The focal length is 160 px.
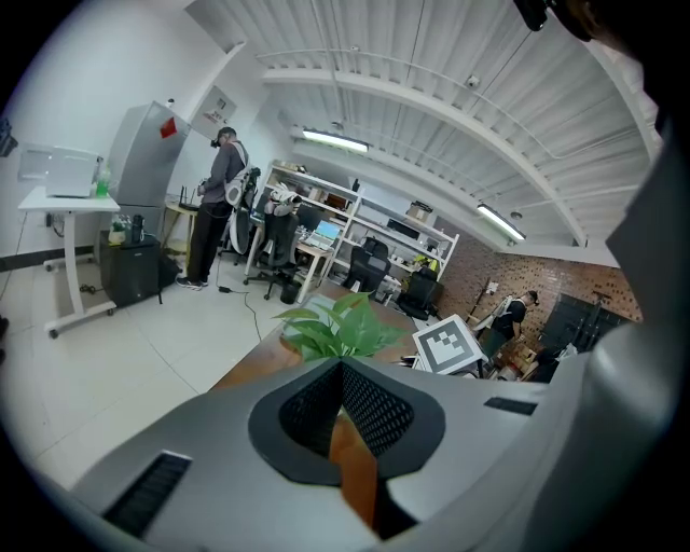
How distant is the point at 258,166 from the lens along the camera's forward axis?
256.3 centimetres

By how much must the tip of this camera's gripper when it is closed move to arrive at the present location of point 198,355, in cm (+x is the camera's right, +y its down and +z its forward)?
(-95.6, 49.8, 69.3)

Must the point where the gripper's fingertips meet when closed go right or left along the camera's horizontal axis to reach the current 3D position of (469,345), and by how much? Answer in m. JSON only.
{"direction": "right", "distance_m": 0.139}

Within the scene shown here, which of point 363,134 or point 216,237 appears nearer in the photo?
point 216,237

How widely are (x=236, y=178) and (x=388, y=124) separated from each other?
2.332 metres

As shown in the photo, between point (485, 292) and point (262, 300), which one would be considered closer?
point (262, 300)

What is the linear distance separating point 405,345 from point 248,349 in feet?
3.706

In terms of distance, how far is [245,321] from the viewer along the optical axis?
1338 millimetres

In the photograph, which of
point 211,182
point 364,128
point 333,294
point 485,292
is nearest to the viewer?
point 333,294

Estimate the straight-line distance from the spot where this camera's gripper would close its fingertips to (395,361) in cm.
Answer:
45.7

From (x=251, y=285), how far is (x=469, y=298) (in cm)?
503.8

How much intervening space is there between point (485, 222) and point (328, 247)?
3.715 meters

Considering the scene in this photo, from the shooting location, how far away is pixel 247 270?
6.981 feet

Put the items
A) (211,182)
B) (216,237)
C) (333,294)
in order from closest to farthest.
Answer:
(333,294), (211,182), (216,237)

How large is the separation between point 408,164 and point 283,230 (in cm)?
275.4

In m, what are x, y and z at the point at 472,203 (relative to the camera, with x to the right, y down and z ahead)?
(2.692, -1.426, 2.666)

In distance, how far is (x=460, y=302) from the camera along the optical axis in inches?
158.27

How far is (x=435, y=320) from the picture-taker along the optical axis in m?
4.271

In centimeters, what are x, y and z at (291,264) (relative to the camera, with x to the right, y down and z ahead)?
(-61.7, -9.6, 195.0)

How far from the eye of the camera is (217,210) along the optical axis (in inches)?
47.76

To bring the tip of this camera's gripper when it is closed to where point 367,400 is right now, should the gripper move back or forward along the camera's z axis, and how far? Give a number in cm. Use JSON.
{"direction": "back", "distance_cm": 3.8}

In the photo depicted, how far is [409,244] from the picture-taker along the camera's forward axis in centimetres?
286.5

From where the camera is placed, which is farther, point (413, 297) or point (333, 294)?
point (413, 297)

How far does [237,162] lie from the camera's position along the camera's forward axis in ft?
3.678

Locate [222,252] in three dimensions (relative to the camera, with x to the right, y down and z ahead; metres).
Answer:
(-2.047, -0.338, 2.427)

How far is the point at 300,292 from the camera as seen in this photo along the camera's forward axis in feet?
6.903

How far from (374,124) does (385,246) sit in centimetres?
215.5
